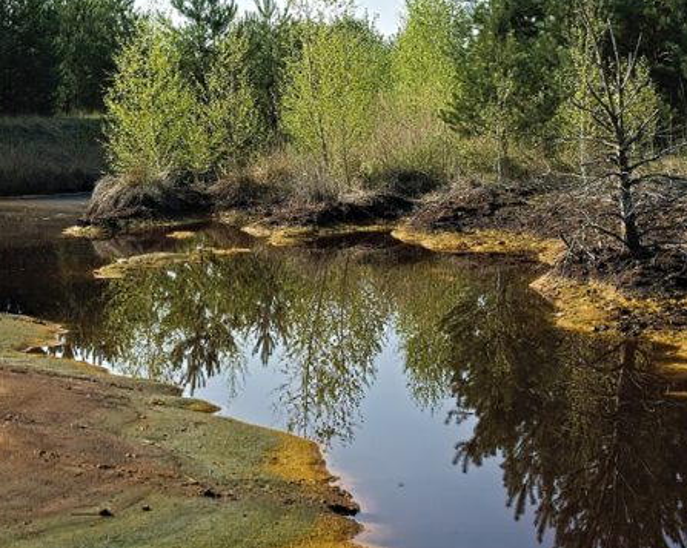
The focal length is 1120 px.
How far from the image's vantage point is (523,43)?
29681 mm

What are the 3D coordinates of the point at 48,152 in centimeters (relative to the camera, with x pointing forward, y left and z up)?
(4899, 1304, 539)

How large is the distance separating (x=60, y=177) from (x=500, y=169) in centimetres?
2406

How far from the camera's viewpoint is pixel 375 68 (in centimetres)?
3956

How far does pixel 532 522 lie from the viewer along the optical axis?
28.8 feet

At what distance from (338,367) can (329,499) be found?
17.8 ft

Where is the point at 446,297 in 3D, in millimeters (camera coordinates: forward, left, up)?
(19072, -1743, -370)

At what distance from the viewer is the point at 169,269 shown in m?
23.2

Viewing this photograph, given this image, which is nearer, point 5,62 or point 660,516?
point 660,516

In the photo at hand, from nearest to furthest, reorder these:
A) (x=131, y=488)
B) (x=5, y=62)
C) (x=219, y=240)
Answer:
(x=131, y=488) < (x=219, y=240) < (x=5, y=62)

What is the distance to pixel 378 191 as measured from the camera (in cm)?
3157

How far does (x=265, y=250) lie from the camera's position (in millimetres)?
26263

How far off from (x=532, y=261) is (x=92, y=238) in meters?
12.5

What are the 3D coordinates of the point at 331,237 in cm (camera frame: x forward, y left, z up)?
(2850, 32, 96)

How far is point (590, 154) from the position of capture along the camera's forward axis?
2690 centimetres

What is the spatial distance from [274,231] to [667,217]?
35.9 feet

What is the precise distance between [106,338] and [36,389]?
4111 millimetres

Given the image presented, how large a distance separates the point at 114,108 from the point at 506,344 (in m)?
21.5

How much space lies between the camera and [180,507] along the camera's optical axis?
27.7 ft

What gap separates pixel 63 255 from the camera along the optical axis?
25380mm

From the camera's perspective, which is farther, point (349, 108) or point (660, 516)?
point (349, 108)

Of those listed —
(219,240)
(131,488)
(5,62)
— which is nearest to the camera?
(131,488)

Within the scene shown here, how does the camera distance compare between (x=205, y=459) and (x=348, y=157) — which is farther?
(x=348, y=157)
